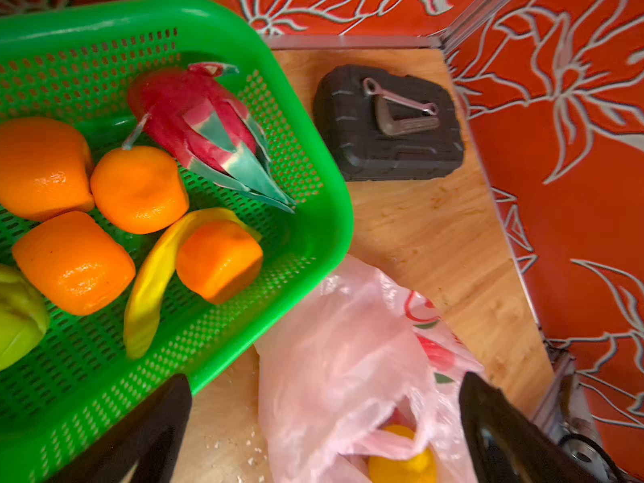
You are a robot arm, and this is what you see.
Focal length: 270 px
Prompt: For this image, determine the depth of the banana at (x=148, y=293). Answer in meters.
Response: 0.243 m

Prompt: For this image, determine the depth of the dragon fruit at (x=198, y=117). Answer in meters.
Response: 0.230 m

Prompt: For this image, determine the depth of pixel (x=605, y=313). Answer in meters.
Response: 0.556 m

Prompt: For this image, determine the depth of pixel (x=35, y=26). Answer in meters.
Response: 0.181 m

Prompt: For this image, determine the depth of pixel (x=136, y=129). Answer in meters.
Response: 0.225 m

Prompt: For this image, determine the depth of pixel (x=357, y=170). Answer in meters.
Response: 0.351 m

